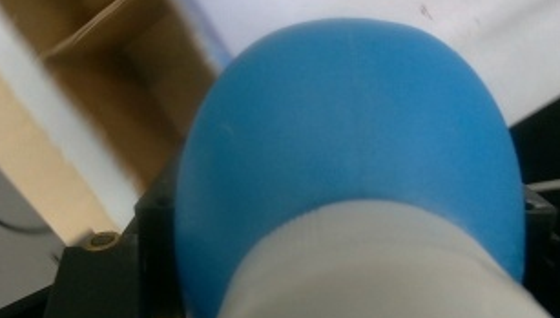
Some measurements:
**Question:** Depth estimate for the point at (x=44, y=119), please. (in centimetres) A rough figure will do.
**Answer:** It's about 44 cm away.

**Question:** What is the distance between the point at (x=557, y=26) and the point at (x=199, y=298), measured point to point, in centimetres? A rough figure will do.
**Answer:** I'd say 49 cm.

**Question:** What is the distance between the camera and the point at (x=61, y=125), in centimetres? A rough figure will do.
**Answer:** Close to 44 cm.

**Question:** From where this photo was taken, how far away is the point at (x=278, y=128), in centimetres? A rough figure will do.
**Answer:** Approximately 8 cm.

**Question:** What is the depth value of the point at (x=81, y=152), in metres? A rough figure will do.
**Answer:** Roughly 0.45 m.

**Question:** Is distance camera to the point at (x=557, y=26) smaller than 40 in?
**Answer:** yep

